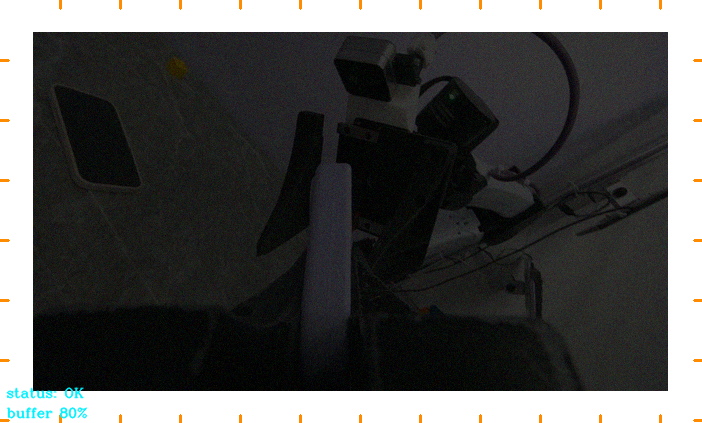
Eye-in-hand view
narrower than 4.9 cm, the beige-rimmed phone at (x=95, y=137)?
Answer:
No.
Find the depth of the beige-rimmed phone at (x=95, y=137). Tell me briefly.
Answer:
About 40.3 cm from the camera.
